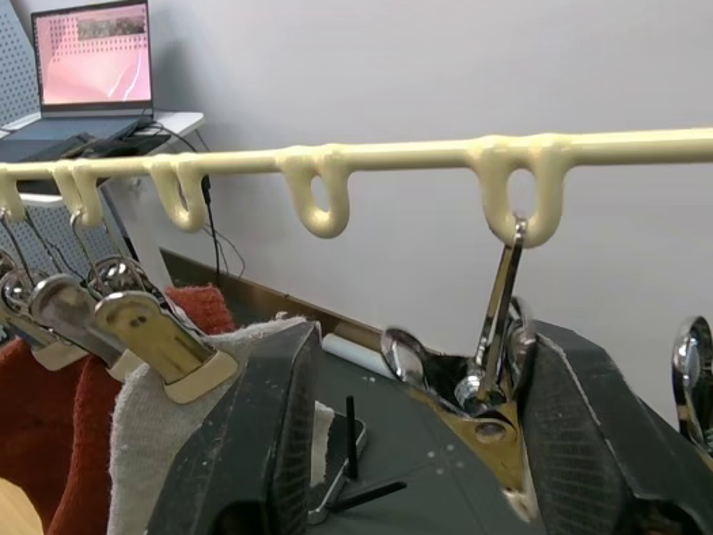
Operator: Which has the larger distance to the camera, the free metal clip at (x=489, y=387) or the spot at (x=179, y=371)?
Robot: The spot at (x=179, y=371)
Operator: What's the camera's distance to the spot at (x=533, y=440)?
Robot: 8.8cm
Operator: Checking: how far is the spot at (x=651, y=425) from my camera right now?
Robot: 6.4cm
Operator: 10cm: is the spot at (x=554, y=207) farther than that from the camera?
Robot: Nope
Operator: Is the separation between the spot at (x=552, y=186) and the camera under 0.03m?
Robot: Nope
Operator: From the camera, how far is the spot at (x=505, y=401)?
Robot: 9.3cm
